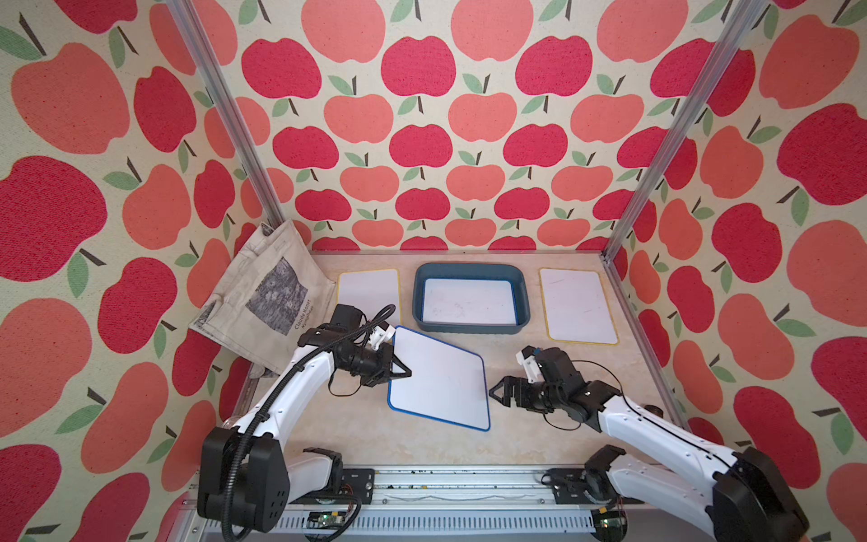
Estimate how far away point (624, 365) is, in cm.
94.6
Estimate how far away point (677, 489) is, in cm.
52.3
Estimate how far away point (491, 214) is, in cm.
115.5
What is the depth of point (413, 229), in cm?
120.4
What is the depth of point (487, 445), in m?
0.813
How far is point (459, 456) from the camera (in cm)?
79.9
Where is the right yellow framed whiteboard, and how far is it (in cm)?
(577, 309), 106.8 cm
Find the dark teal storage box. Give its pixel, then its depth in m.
(515, 272), 1.086 m
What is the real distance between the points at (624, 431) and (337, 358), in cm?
50.7
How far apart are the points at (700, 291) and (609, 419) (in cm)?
50.8
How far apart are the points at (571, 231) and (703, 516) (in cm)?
90.6
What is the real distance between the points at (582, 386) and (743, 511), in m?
0.285
